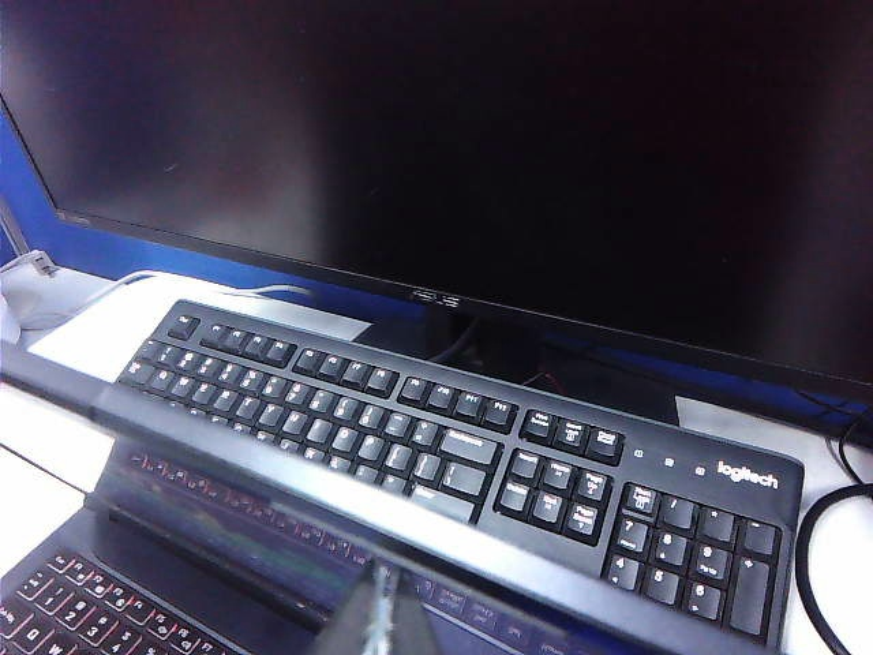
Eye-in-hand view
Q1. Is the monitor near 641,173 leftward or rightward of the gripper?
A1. Right

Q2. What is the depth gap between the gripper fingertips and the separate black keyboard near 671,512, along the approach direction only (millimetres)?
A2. Approx. 166 mm

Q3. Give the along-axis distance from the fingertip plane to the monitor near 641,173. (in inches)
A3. Approx. 7 in

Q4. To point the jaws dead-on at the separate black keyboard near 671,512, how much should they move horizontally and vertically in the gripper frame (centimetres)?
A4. Right by 12 cm and down by 17 cm

